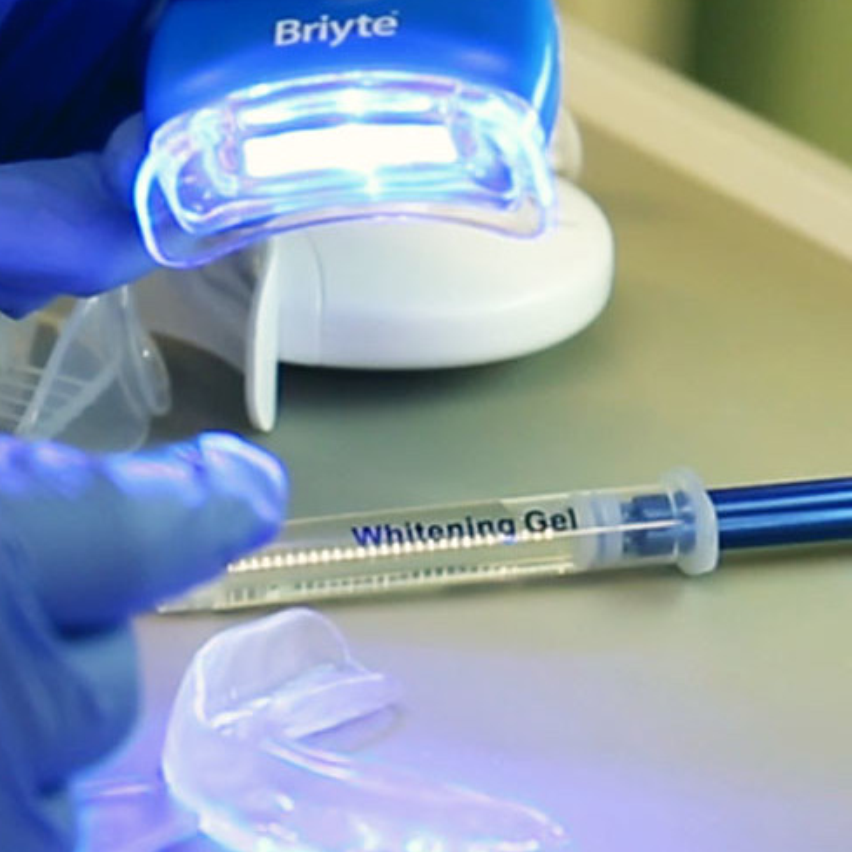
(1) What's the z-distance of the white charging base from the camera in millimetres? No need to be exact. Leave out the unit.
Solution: 541
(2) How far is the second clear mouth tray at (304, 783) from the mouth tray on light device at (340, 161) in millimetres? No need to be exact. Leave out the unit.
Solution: 96
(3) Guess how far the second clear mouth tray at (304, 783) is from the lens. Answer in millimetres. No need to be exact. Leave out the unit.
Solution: 459
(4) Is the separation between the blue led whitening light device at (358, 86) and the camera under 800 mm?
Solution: yep
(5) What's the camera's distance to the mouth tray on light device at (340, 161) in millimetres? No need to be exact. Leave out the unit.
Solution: 506
